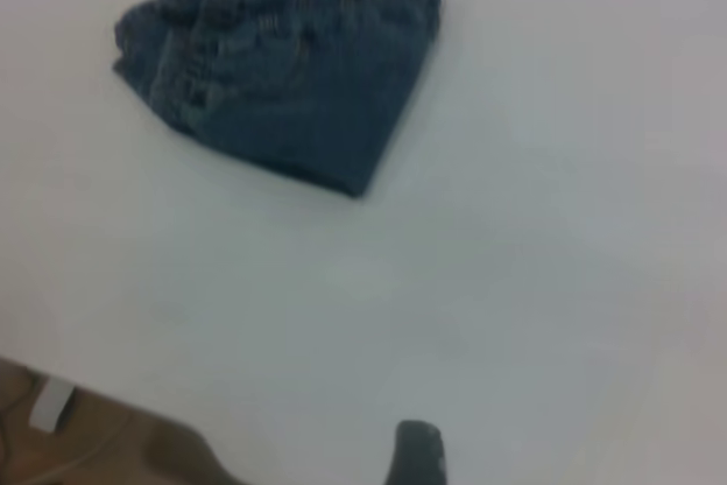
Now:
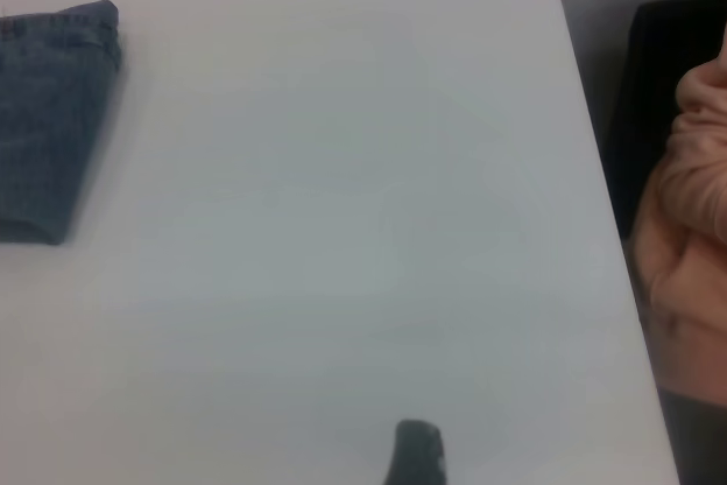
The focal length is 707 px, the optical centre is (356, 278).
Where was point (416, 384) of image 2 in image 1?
[631, 413]
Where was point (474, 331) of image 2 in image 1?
[700, 382]
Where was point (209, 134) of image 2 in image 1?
[500, 125]
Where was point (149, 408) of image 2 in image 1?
[404, 364]
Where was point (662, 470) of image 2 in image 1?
out of view
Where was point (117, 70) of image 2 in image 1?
[433, 45]
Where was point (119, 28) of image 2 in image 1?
[442, 0]
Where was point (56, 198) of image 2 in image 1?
[364, 162]
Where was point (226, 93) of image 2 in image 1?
[525, 85]
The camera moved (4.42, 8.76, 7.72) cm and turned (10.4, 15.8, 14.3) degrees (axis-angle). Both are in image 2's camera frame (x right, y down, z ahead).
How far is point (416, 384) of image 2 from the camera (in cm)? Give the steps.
In image 1: (631, 413)
Lens distortion: small
With the camera's turn undone = (631, 413) rotated by (-10.4, -15.8, -14.3) degrees = (471, 489)
Shift in y = 489 - 384 = 105 px
Pixels from centre = 489 - 278 = 211 px
Depth = (focal length * move down - pixels from centre * move ahead) / shift = (707 * 8.76 - 211 * 7.72) / 105 = (6193.32 - 1628.92) / 105 = 4564.4 / 105 = 43.5 cm
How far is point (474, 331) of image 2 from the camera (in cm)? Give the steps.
In image 1: (700, 382)
Lens distortion: small
With the camera's turn undone = (700, 382) rotated by (-10.4, -15.8, -14.3) degrees = (520, 440)
Shift in y = 440 - 331 = 109 px
Pixels from centre = 440 - 278 = 162 px
Depth = (focal length * move down - pixels from centre * move ahead) / shift = (707 * 8.76 - 162 * 7.72) / 109 = (6193.32 - 1250.64) / 109 = 4942.68 / 109 = 45.3 cm
